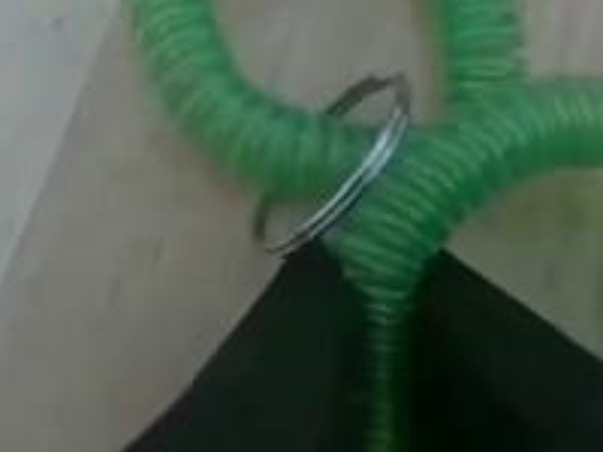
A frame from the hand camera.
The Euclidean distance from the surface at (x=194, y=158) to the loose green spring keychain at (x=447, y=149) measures 2.5 centimeters.
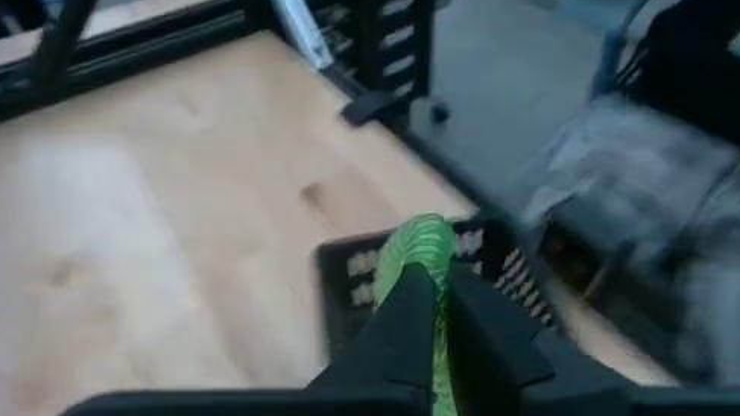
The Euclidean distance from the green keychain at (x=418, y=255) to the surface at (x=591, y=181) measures 54.7 centimeters.
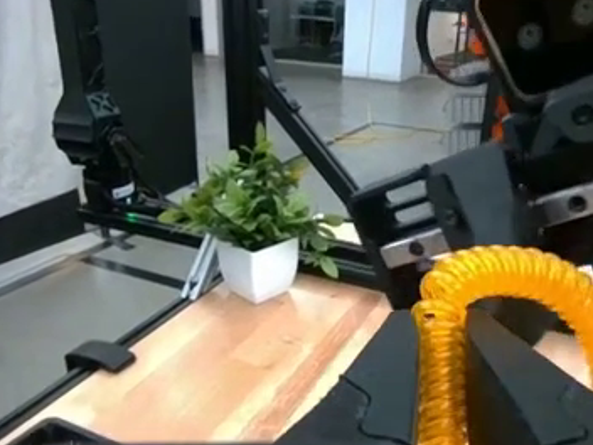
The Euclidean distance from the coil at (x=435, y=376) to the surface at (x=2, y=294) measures 257.2 centimeters.
